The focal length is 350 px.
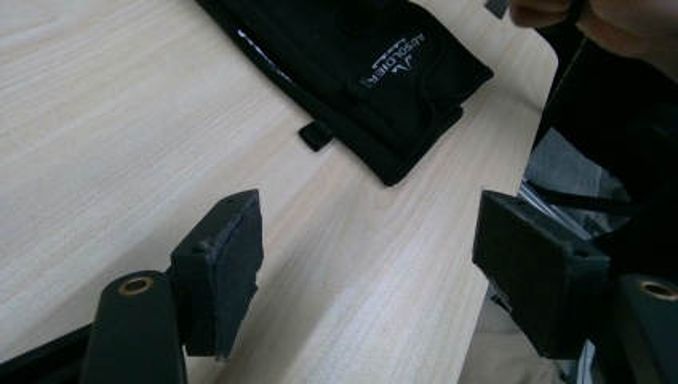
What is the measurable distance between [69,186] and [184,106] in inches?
2.15

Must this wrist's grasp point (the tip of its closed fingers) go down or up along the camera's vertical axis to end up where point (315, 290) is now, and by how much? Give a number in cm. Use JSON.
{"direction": "down", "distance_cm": 3.3}

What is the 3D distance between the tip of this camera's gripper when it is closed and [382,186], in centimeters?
6.8

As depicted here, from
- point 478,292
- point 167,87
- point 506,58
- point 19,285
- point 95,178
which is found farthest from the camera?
point 506,58

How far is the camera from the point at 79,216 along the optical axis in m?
0.118

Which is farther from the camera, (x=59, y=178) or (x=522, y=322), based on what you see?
(x=59, y=178)

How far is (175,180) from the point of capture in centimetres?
13.7

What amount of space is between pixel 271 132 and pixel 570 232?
0.420 feet

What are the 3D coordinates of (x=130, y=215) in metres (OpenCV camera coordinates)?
(-0.076, 0.008, 0.125)

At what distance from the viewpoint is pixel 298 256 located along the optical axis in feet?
0.473

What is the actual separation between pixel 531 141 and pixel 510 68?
0.250 ft

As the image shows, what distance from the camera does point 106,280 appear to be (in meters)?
0.114

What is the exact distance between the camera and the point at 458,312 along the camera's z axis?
0.165 metres

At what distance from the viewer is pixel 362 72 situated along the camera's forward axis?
0.197m

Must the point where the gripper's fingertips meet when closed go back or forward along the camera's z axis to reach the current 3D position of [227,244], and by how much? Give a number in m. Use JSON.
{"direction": "back", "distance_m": 0.039}

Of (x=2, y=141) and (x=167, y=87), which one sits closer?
(x=2, y=141)

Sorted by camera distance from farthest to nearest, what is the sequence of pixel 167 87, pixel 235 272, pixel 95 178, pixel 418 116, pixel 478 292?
1. pixel 418 116
2. pixel 478 292
3. pixel 167 87
4. pixel 95 178
5. pixel 235 272

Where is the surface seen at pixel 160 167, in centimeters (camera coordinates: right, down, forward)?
(-7.1, -1.0, 13.7)

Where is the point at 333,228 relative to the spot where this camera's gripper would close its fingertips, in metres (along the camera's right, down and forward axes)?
(-0.012, 0.009, 0.043)

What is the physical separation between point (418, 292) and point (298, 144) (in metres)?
0.090

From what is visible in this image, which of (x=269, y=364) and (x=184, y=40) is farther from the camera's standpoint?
(x=184, y=40)

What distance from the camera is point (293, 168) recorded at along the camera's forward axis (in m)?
0.162

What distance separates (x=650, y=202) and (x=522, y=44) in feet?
0.596

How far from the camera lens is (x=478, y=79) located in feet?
0.787

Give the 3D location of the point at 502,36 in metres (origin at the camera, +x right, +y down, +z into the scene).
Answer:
(0.148, -0.141, 0.312)

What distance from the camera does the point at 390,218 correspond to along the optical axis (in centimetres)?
17.3

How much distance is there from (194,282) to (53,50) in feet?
0.445
